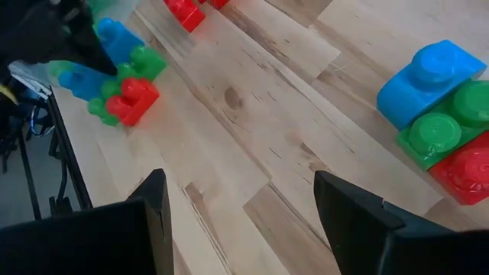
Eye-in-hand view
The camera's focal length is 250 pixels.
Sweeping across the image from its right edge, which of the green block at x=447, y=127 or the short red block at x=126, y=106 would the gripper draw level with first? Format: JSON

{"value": "the green block"}

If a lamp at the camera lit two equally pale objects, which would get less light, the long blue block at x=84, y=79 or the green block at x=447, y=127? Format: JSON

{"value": "the long blue block"}

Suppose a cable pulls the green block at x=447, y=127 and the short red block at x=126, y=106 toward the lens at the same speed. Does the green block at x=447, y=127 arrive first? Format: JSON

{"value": "yes"}

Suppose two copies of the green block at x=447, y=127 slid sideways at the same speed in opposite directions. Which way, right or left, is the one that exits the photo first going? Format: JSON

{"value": "right"}

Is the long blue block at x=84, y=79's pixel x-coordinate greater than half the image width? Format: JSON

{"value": "no"}

